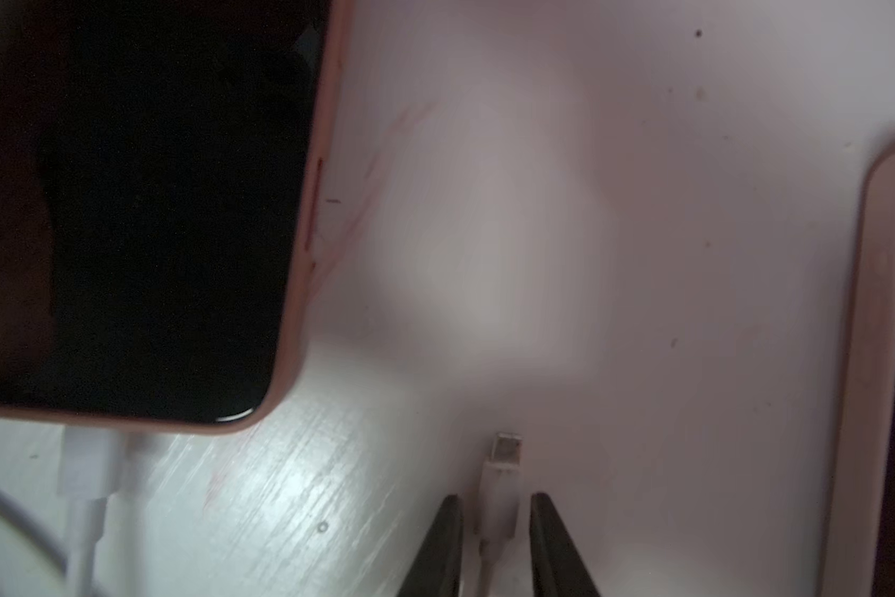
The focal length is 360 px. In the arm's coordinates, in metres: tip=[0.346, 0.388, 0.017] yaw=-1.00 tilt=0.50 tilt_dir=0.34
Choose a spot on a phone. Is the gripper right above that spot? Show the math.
Phone: pixel (164, 107)
Going straight down, the gripper lands at: (494, 518)
Offset right in the picture: about -0.073 m
Offset up in the picture: about 0.091 m
Picture right, in the arm's axes = (cos(yaw), sin(yaw)) = (cos(-1.00), sin(-1.00)) = (0.540, -0.841)
Picture up, in the arm's axes = (-sin(yaw), cos(yaw)) = (0.841, 0.540)
Move = offset right * picture right + offset up * picture up = -0.073 * (0.540, -0.841) + 0.091 * (0.841, 0.540) = (0.037, 0.111) m
New position = tip + move = (0.346, 0.388) + (0.037, 0.111) = (0.383, 0.499) m
Length of the move = sqrt(0.037^2 + 0.111^2) = 0.117 m
Lined up (within 0.02 m)? 0.117 >= 0.02, so no
